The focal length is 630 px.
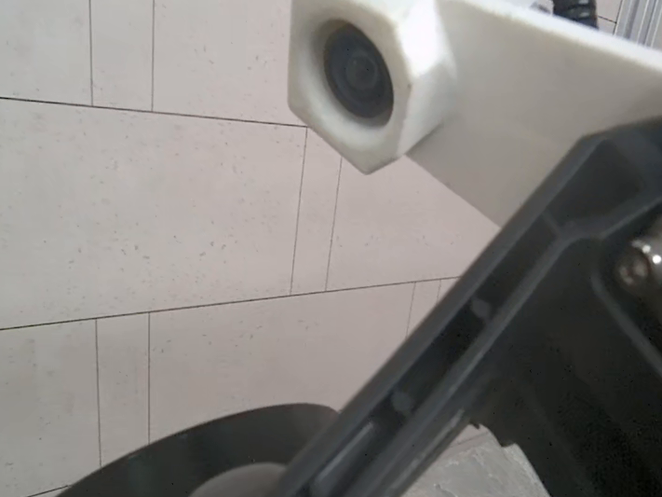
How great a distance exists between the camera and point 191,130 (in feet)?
1.523

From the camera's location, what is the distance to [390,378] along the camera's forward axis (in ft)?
0.249

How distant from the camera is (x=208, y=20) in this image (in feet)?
1.480

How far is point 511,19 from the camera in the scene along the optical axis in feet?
0.390

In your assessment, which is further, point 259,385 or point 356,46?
point 259,385

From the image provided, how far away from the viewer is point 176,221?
475 mm

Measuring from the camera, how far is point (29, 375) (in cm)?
44.0

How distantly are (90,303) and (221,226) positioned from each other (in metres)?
0.106

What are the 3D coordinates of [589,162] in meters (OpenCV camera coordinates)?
(0.037, -0.011, 0.087)

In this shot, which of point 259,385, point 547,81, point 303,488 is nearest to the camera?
point 303,488

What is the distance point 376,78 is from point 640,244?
0.071m

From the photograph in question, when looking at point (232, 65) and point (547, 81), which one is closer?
point (547, 81)

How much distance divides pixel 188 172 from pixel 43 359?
155 mm

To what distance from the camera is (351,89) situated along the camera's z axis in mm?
140

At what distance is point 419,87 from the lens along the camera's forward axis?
0.126 meters

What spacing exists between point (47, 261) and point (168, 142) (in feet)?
0.352

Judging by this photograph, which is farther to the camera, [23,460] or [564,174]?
[23,460]

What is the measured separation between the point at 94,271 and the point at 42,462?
0.449 ft

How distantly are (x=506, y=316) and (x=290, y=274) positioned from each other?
0.472m

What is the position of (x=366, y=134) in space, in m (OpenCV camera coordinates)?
(0.008, -0.022, 0.140)

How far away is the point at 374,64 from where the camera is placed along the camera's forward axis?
13.4 cm

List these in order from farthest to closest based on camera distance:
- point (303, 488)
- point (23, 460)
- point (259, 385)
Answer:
point (259, 385)
point (23, 460)
point (303, 488)

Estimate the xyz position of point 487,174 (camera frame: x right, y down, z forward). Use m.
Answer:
(0.035, -0.014, 0.137)
